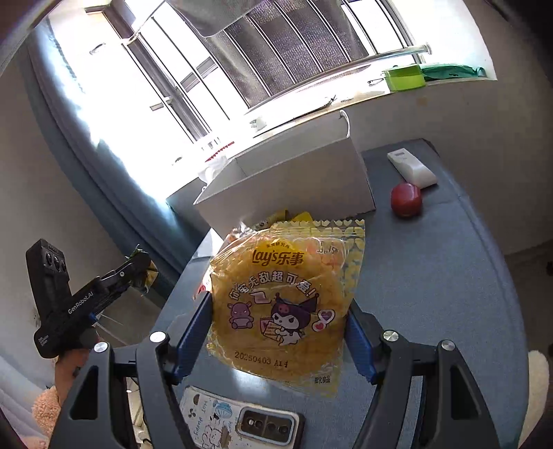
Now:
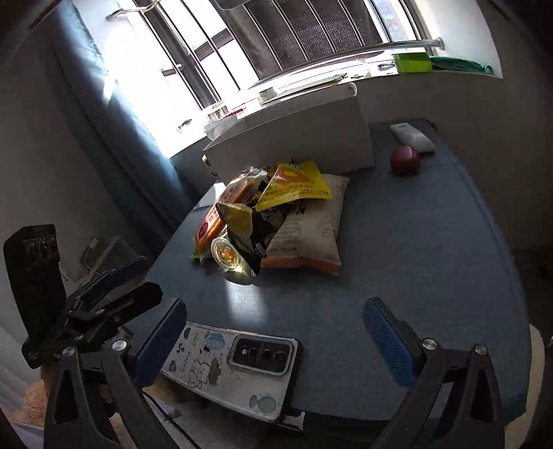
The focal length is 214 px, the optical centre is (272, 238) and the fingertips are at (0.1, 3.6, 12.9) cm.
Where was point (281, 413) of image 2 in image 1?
out of view
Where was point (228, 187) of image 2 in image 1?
[222, 249]
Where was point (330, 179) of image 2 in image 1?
[327, 236]
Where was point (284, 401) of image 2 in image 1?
out of view
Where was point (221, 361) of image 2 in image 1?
[230, 429]
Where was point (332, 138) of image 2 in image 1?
[327, 185]
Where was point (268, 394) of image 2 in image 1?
out of view
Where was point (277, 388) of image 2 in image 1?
out of view
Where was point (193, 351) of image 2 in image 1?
[203, 417]
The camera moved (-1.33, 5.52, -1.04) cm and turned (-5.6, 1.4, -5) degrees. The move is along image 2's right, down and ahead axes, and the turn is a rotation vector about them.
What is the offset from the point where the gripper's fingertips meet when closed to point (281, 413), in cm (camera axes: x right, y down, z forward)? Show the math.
Same point in image 1: out of view, so can't triangulate
Depth ≈ 12.0 cm
Right of the camera ≈ 0.7 cm
Down from the camera ≈ 13.2 cm
From the fingertips = (right, down, depth) − fingertips = (0.7, 13.2, 12.0) − (0.1, 3.6, 12.9) = (0.6, 9.6, -0.9) cm
Would closing now pinch that exact spot? no
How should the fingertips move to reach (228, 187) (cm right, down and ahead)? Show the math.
Same point in image 1: (222, 249)
Lens distortion: small
Corrected for the turn = (222, 249) rotated by (5.6, -1.4, 5) degrees = (217, 223)
Shift in y = 223 − 187 = 36 px
Pixels from centre = 223 − 238 = -15 px
Depth = (focal length × move down − pixels from centre × move ahead) ÷ shift = (214 × 5.52 − (-15) × (-1.04)) ÷ 36 = (1181.28 − 15.6) ÷ 36 = 1165.68 ÷ 36 = 32.4 cm
Right of the camera ≈ -6.9 cm
Down from the camera ≈ -8.0 cm
From the fingertips = (right, down, depth) − fingertips = (-6.9, -8.0, 32.4) − (0.1, 3.6, 12.9) = (-7.0, -11.6, 19.5) cm
Would closing now pinch that exact spot? no
